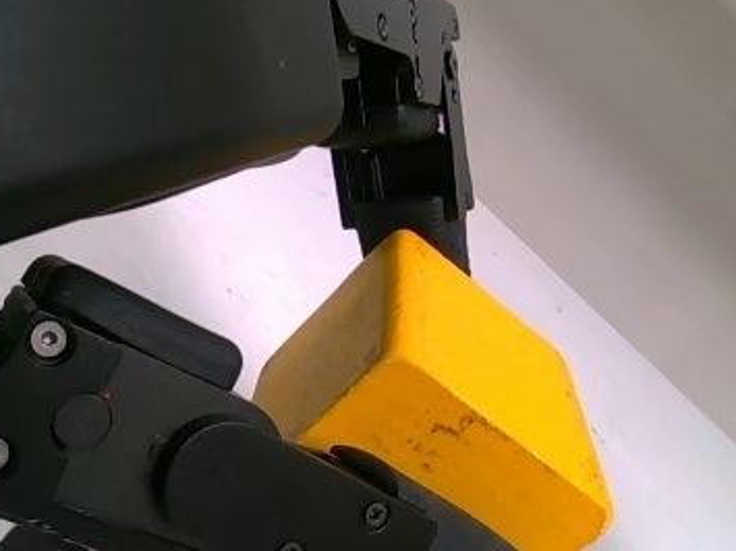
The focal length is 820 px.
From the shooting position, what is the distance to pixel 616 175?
62.3 centimetres

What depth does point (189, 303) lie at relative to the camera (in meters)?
0.249

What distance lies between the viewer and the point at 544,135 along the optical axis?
2.033ft

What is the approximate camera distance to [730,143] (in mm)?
599

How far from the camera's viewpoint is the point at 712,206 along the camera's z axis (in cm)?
62.1

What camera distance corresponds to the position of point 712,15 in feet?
1.849
